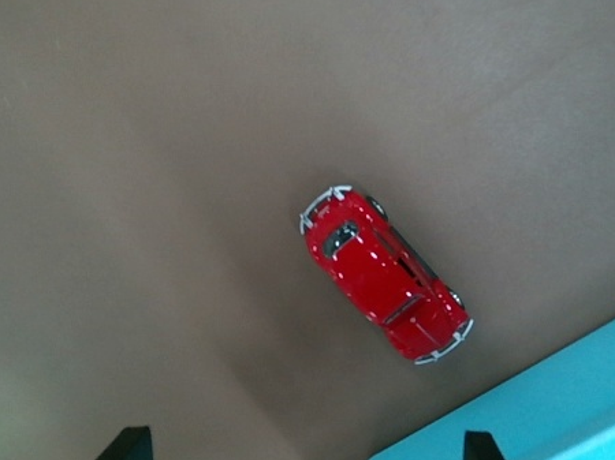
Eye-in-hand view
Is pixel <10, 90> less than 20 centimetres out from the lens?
No

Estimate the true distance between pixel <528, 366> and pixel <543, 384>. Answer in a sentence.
They're about 3.8 centimetres apart.

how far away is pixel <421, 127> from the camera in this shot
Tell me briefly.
Somewhere near 29.7 centimetres.

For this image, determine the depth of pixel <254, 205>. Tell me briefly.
Looks like 32.6 centimetres.

